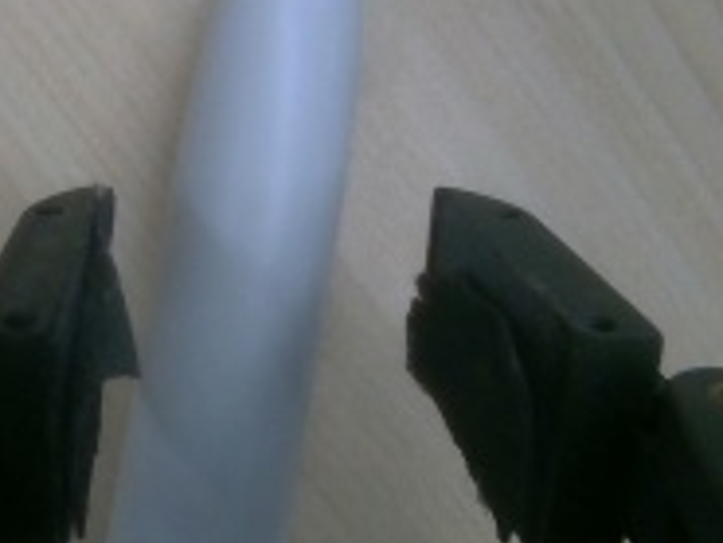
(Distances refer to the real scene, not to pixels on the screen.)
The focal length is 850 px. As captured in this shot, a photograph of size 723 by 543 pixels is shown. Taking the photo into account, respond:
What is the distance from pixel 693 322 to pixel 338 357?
6.2 cm

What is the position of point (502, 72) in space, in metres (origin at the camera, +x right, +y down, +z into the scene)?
(0.022, -0.033, 0.145)

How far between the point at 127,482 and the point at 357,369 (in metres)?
0.042

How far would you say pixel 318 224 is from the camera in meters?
0.122

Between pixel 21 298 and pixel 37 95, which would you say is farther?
pixel 37 95

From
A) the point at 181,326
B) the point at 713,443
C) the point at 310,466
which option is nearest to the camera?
the point at 713,443

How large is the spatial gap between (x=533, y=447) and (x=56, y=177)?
0.267 ft

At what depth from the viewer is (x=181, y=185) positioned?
120mm

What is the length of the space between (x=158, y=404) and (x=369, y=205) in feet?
0.157

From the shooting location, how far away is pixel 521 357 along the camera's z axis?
8.4cm

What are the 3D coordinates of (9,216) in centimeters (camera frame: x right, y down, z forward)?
(-5.4, -0.8, 12.4)

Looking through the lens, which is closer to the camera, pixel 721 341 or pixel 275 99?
pixel 275 99

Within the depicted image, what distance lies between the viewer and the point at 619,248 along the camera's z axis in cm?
15.4

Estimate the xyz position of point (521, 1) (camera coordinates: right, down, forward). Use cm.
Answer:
(2.6, -4.5, 14.5)

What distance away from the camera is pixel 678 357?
0.524 feet

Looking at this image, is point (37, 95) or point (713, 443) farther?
point (37, 95)

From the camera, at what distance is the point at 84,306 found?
8.0cm

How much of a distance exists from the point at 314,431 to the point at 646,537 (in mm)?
72

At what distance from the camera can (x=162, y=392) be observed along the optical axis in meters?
0.117

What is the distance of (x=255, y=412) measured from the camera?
118 mm

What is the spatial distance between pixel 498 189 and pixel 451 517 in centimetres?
5.5

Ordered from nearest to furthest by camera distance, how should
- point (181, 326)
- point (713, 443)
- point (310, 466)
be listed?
point (713, 443) → point (181, 326) → point (310, 466)

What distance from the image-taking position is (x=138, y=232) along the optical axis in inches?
5.12
